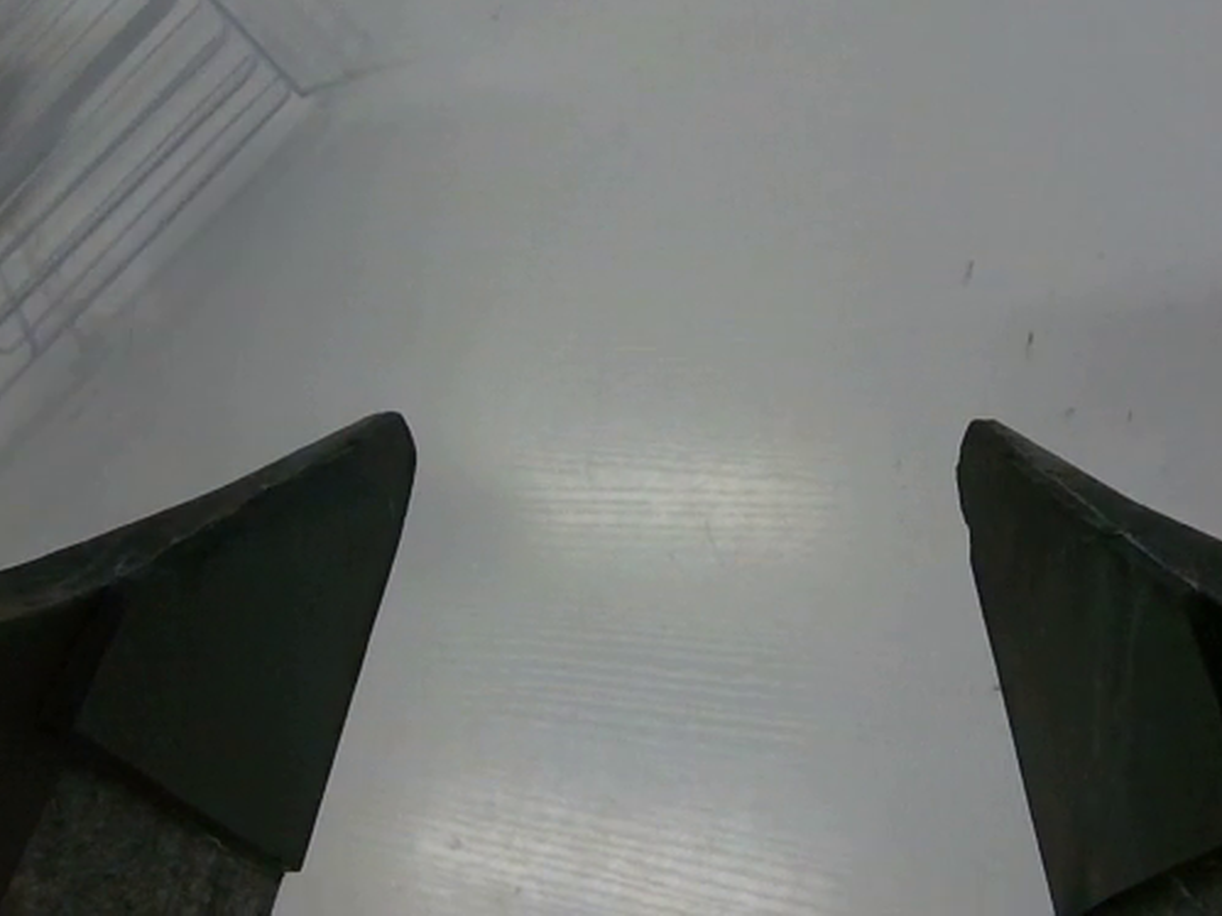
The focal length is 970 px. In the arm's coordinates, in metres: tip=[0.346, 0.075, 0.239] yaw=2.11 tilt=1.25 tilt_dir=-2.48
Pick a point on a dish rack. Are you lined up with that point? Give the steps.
Dish rack: pixel (94, 84)
Spot straight below the gripper: (919, 573)
Offset right in the picture ≈ -0.321 m
Offset up in the picture ≈ 0.206 m
Picture right, in the arm's axes = (cos(yaw), sin(yaw)) = (cos(2.11), sin(2.11)) = (-0.513, 0.858)
Picture up, in the arm's axes = (-sin(yaw), cos(yaw)) = (-0.858, -0.513)
Move = offset right · picture right + offset up · picture up = -0.321 · (-0.513, 0.858) + 0.206 · (-0.858, -0.513) = (-0.012, -0.381) m
Goal = tip + move = (0.346, 0.075) + (-0.012, -0.381) = (0.334, -0.306) m
Distance to move = √((-0.012)² + (-0.381)²) = 0.381 m
Lined up (within 0.02 m)? 0.381 ≥ 0.02, so no
